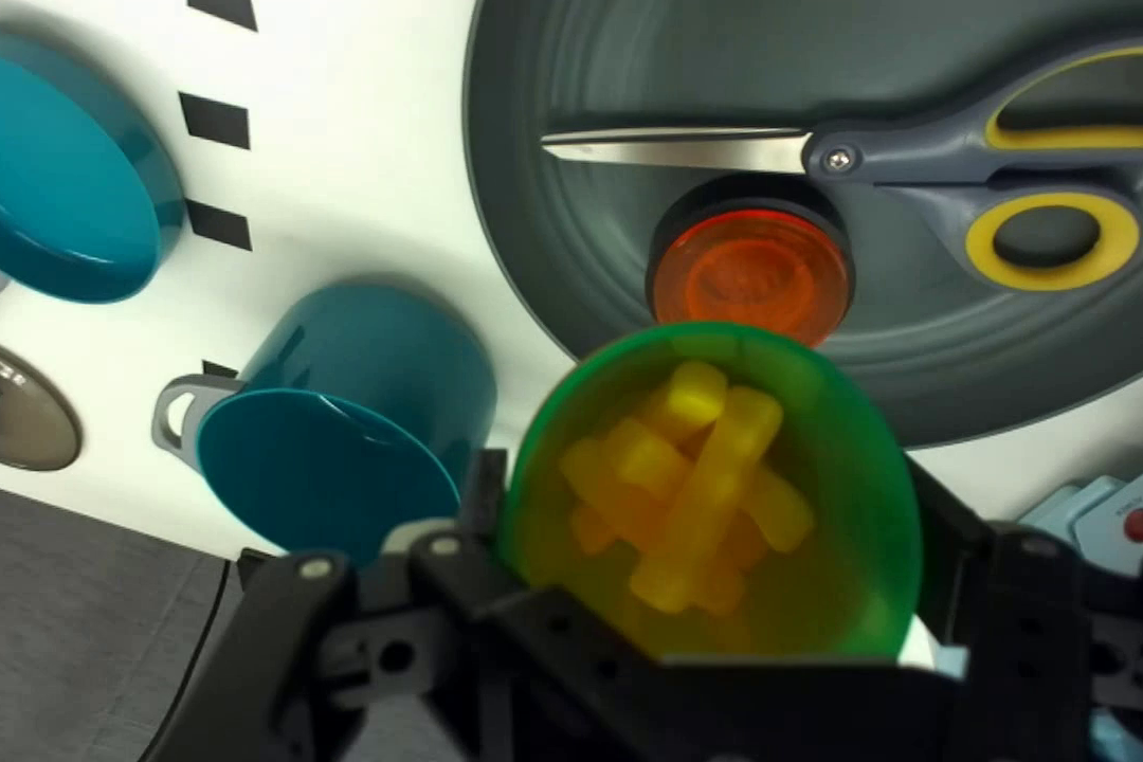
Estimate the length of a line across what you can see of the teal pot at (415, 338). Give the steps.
True size ≈ 13.1 cm
Edge pixels: (224, 504), (478, 343)
Apparent size = √((478 - 224)² + (504 - 343)²) = 301 px
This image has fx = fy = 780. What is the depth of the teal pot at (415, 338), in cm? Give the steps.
Distance from the camera = focal length · true size / apparent size = 780 · 13.1 / 301 = 33.9 cm
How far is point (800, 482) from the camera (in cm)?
16.8
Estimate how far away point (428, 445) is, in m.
0.29
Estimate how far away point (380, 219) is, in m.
0.32
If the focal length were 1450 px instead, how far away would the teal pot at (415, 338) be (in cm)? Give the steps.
Distance from the camera = focal length · true size / apparent size = 1450 · 13.1 / 301 = 63.1 cm
